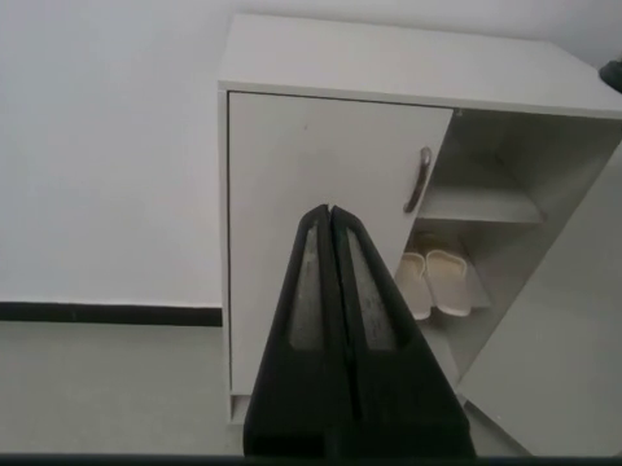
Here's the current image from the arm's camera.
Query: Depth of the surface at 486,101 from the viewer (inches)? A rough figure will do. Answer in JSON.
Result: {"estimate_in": 19}
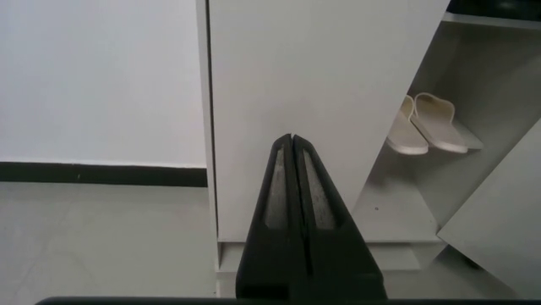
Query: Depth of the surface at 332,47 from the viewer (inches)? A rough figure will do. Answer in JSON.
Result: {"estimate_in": 12}
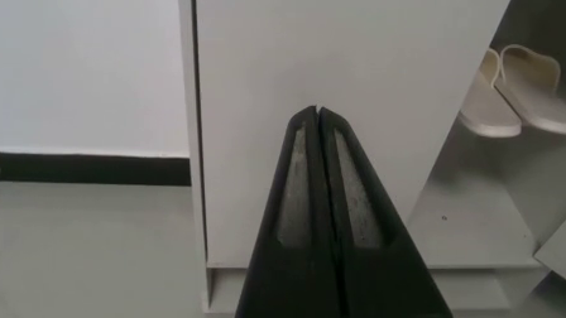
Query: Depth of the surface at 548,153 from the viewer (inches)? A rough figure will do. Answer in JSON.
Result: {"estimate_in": 25}
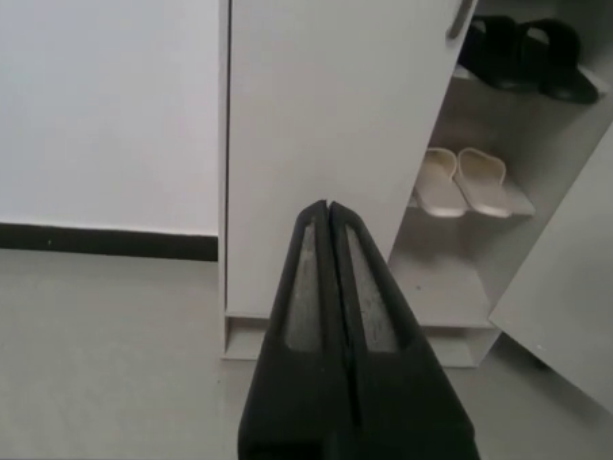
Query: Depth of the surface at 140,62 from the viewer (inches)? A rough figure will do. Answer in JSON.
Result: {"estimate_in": 30}
